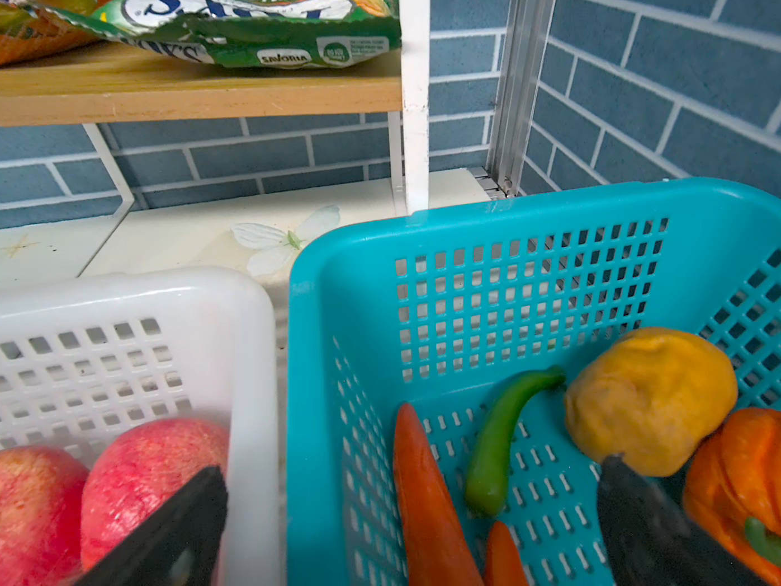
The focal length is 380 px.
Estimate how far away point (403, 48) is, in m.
0.155
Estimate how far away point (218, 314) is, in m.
0.161
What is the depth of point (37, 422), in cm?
16.6
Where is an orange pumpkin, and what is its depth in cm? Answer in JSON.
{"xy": [774, 472], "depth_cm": 14.9}
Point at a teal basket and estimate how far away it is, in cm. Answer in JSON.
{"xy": [442, 300], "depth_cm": 20.9}
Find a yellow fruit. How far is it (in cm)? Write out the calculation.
Position in the image: (654, 393)
Edge pixels: (594, 459), (704, 340)
Size in pixels = √((704 - 594)² + (459 - 340)²) = 162 px
Actual size ≈ 7.9 cm
Distance from the camera = focal length × actual size / size in pixels = 380 × 7.9 / 162 = 18.5 cm
